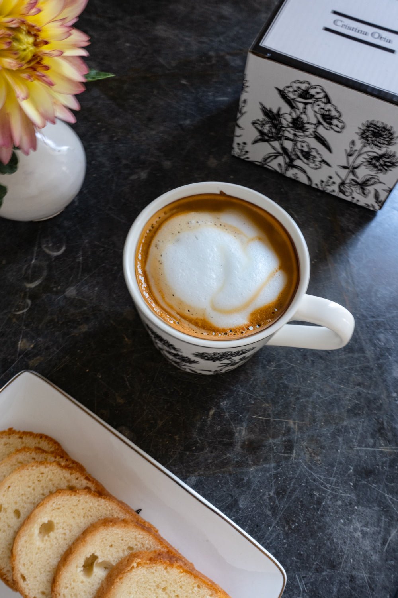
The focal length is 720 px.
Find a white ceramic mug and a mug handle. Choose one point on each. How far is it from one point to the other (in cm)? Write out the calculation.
White ceramic mug: at (244, 345), depth ≈ 33.9 cm
Mug handle: at (320, 333), depth ≈ 36.5 cm
Gap across the image ≈ 4.0 cm
Depth gap = 36.5 - 33.9 = 2.6 cm
Straight-line distance = √(gap across the image² + depth gap²) = √(4.0² + 2.6²) = 4.8 cm
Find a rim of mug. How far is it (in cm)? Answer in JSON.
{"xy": [241, 195], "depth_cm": 36.9}
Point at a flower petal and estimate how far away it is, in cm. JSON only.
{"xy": [27, 135], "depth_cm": 32.9}
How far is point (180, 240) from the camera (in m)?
0.36
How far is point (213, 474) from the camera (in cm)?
38.9
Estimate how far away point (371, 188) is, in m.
0.42
